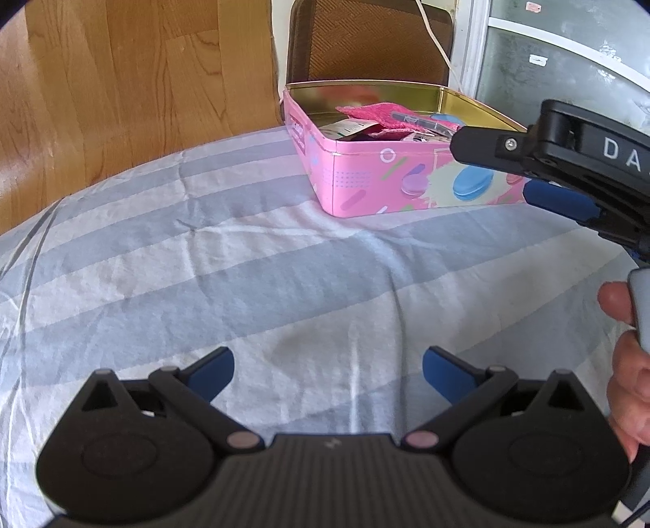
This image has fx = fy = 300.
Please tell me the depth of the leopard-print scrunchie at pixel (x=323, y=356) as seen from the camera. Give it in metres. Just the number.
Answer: No leopard-print scrunchie in this image.
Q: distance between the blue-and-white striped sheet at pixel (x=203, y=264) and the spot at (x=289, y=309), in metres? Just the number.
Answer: 0.080
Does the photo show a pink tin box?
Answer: Yes.
